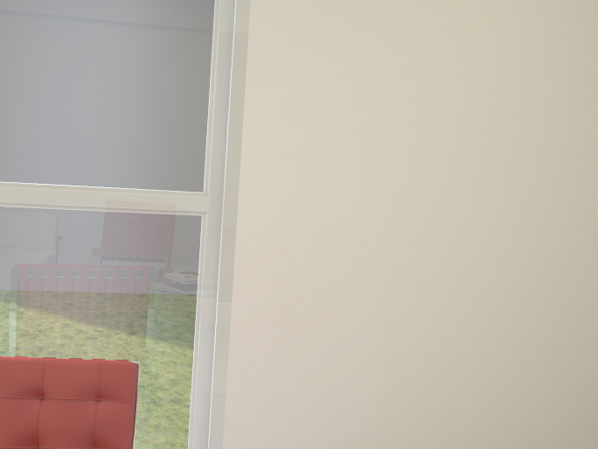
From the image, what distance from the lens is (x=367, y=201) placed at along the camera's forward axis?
10.9 ft

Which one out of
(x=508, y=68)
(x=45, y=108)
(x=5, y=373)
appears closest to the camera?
(x=5, y=373)

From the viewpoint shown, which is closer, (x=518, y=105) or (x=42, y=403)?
(x=42, y=403)

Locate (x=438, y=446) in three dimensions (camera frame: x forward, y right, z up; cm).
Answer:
(348, 62, -99)

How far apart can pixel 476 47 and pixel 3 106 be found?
6.48ft

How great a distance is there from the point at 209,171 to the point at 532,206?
144 centimetres

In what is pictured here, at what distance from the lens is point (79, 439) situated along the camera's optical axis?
2351 mm

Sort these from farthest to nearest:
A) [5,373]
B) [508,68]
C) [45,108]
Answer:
[508,68] → [45,108] → [5,373]

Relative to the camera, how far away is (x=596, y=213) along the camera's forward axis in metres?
3.48

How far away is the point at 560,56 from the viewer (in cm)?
337

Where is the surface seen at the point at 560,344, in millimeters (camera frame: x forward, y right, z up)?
(3519, 1198, -548)

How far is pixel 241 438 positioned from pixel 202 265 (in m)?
0.75

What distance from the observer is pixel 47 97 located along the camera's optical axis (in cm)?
313

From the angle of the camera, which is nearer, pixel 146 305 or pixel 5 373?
pixel 5 373

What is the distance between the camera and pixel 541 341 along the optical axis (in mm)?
3505

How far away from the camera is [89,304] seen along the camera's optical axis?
325 centimetres

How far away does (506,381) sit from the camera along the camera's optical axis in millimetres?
3497

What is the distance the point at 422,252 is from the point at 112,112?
1.44 metres

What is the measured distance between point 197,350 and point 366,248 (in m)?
0.84

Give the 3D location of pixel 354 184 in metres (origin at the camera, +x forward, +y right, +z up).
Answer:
(3.29, 0.24, 0.17)

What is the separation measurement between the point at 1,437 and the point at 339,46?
75.5 inches

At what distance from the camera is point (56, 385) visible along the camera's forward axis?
7.76 ft
